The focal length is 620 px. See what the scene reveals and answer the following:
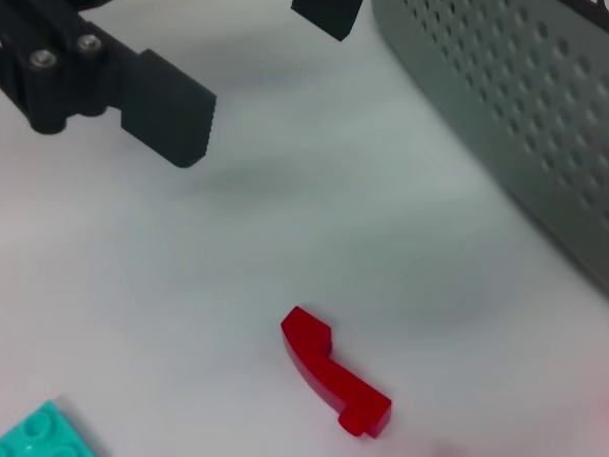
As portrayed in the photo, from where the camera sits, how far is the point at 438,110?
0.961ft

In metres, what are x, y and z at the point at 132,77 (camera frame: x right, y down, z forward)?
(-0.040, -0.035, 0.146)

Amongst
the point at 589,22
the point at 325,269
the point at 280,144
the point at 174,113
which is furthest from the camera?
the point at 280,144

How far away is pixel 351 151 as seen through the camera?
281 mm

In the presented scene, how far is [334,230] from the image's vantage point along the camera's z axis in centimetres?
25.4

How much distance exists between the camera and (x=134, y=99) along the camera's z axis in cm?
15.0

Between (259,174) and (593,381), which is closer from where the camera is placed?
(593,381)

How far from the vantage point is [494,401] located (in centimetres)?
20.6

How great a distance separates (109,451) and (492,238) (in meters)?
0.159

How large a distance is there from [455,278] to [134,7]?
0.245 metres

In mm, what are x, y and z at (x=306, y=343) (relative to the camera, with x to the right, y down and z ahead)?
(1, 39, 211)

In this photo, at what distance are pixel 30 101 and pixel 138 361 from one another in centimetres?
11.0

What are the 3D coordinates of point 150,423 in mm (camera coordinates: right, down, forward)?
(-51, 65, 209)

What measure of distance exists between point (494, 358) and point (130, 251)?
146mm

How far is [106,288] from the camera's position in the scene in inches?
9.61

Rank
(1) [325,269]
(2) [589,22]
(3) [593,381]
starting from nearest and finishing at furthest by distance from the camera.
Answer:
(2) [589,22] → (3) [593,381] → (1) [325,269]

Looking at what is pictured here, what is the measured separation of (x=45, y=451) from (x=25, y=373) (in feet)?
0.124

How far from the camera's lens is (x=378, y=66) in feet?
1.039

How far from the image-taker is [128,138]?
11.62 inches

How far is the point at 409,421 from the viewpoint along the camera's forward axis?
0.204 m

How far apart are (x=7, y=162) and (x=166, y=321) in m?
0.121

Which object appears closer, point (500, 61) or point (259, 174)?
point (500, 61)

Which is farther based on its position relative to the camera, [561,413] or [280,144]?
[280,144]
